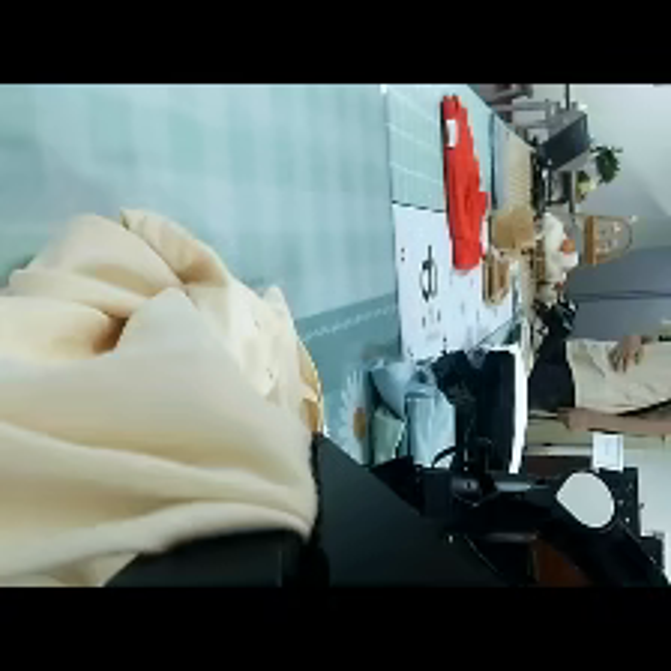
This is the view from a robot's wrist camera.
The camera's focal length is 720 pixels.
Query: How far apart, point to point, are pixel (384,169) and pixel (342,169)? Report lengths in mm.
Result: About 153 mm
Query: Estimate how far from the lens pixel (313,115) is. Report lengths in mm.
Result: About 686 mm
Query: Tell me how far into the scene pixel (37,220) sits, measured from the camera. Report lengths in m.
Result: About 0.358 m
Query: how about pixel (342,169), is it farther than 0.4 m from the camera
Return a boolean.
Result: True
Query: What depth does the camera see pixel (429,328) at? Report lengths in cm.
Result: About 108.1 cm
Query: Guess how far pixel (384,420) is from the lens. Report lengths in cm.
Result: About 80.6 cm
